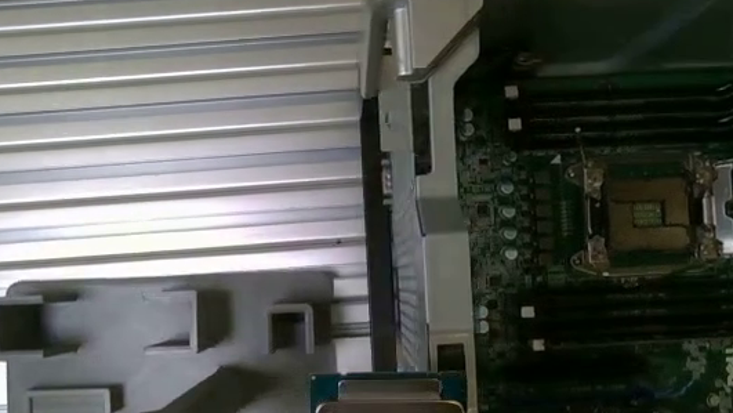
Q: Planning a pinch grasp on the cpu socket: how wide is it?
A: 88 mm.
Q: I want to know how far the cpu socket seen at x=657, y=221 is from the green motherboard seen at x=627, y=198.
A: 25 mm.
Q: How much distance separates the camera from the green motherboard?
A: 346 mm.
